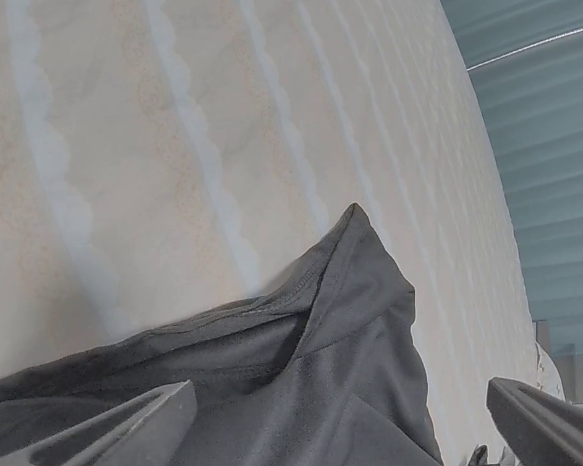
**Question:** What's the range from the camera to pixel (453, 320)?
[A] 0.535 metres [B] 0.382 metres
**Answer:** B

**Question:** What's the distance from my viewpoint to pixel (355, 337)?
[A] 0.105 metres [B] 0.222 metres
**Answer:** B

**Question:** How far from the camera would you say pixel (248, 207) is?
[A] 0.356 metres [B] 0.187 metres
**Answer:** B

